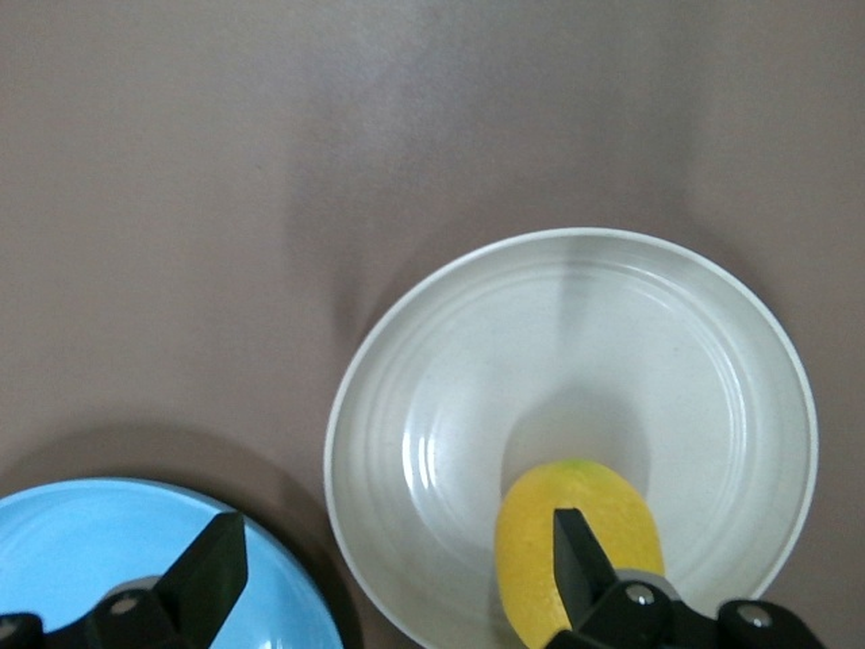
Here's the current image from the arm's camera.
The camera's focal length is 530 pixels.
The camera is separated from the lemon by 18.0 centimeters.
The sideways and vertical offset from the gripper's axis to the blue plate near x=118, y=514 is 11.9 centimeters left and 2.3 centimeters down.
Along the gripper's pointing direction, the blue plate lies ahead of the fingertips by 4.7 centimeters.
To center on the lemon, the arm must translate right.
